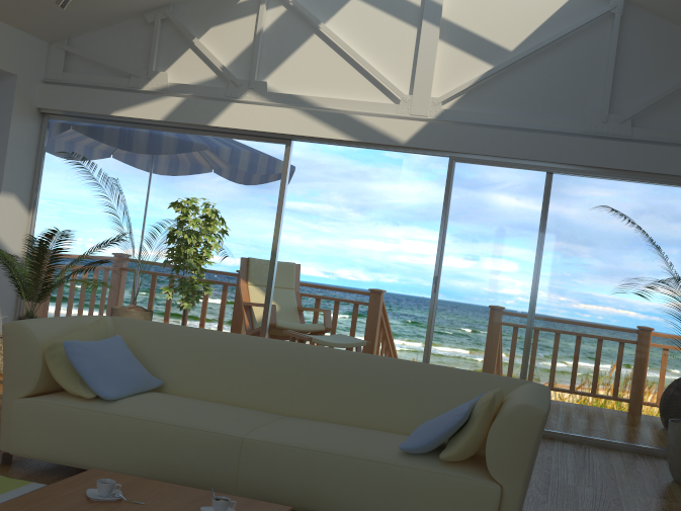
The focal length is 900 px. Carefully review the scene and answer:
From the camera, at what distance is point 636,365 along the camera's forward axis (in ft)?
20.8

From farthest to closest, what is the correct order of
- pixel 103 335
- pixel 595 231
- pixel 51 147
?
pixel 51 147 → pixel 595 231 → pixel 103 335

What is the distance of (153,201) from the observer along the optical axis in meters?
7.41

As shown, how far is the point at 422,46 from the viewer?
6784 mm

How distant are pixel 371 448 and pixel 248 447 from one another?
0.51 meters

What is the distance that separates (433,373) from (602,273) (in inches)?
102

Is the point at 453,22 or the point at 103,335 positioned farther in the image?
the point at 453,22

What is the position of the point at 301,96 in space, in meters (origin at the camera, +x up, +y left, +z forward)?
(1.24, 0.31, 7.03)

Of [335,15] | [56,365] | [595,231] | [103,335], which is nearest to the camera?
[56,365]

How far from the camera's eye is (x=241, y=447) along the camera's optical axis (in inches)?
149

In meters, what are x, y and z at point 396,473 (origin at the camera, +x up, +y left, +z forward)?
(-0.87, -0.22, 3.60)

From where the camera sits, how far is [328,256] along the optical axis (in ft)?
44.3

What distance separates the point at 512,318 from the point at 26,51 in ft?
14.4

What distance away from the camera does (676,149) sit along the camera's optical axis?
20.5ft

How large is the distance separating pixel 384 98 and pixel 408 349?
23.1ft

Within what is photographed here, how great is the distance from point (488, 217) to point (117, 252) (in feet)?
10.0

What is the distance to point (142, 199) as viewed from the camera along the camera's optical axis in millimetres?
7438

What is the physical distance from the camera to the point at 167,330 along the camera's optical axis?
4713 mm

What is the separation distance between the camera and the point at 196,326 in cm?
728

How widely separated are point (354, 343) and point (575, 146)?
2.47 m

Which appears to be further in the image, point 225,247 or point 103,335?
point 225,247

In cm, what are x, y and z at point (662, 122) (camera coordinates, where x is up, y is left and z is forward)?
(96, -233, 637)
